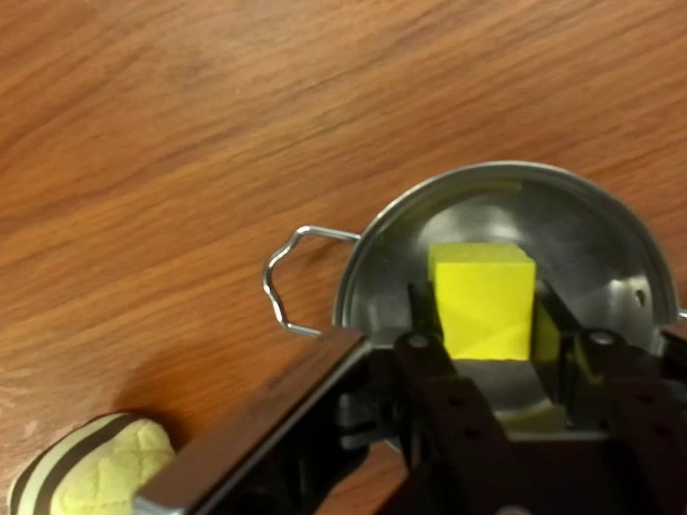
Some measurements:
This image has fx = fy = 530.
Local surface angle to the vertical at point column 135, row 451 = 6°
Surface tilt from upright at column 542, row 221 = 69°
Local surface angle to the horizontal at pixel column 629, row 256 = 61°
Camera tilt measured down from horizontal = 74°
